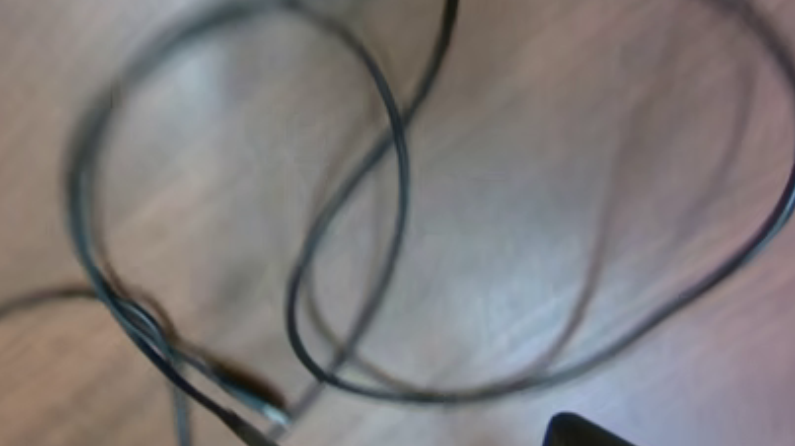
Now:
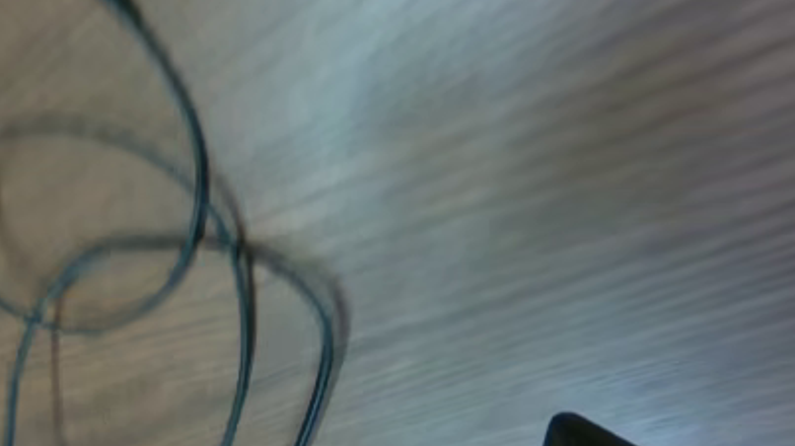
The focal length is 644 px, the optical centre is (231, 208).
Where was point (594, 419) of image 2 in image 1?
[497, 260]
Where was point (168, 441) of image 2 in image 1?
[151, 412]
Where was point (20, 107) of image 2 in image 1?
out of view
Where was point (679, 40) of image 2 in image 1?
out of view
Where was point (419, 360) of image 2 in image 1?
[348, 261]
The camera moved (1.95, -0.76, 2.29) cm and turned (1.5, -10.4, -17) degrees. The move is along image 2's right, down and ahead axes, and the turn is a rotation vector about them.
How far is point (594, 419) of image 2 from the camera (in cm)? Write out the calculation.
Match in image 1: (497, 260)
Lens distortion: small
Without the rotation = (497, 260) rotated by (-1.5, 10.4, 17) degrees = (613, 384)
Shift in y = 384 - 419 = -35 px
Pixels from centre = 384 - 208 = 176 px
Depth = (focal length * move down - pixels from centre * move ahead) / shift = (644 * (-0.76) - 176 * 2.29) / (-35) = (-489.44 - 403.04) / (-35) = -892.48 / (-35) = 25.5 cm
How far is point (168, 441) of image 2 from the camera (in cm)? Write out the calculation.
Match in image 1: (151, 412)
Lens distortion: small
Without the rotation = (151, 412) rotated by (-1.5, 10.4, 17) degrees = (208, 412)
Shift in x = 208 - 168 = 40 px
Pixels from centre = 208 - 231 = -23 px
Depth = (focal length * move right - pixels from centre * move ahead) / shift = (644 * 1.95 - (-23) * 2.29) / 40 = (1255.8 - (-52.67)) / 40 = 1308.47 / 40 = 32.7 cm
